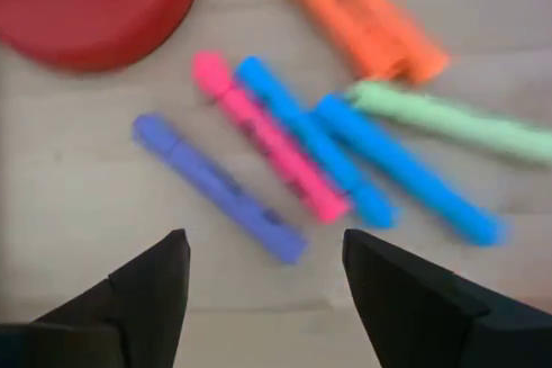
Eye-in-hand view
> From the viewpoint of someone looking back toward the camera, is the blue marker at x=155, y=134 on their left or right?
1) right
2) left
1
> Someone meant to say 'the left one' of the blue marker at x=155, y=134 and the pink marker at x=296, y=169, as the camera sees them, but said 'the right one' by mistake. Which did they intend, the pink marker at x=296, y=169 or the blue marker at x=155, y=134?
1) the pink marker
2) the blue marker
2
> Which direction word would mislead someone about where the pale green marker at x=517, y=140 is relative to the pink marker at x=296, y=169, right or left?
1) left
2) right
1
